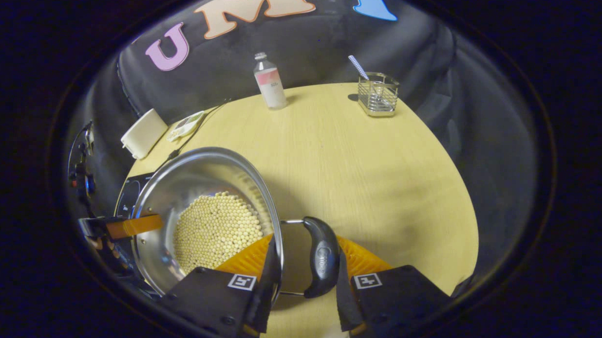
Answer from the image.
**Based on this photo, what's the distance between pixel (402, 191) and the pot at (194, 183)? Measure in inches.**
About 12.9 inches, straight-line.

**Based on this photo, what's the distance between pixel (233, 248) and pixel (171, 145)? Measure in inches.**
About 21.3 inches, straight-line.

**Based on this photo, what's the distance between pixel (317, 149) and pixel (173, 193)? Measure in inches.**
About 11.1 inches, straight-line.

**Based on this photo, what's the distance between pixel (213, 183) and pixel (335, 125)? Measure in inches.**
About 10.6 inches, straight-line.

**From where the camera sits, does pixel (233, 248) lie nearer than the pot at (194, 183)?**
Yep

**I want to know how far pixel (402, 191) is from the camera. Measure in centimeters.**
Looks like 19.7 centimeters.

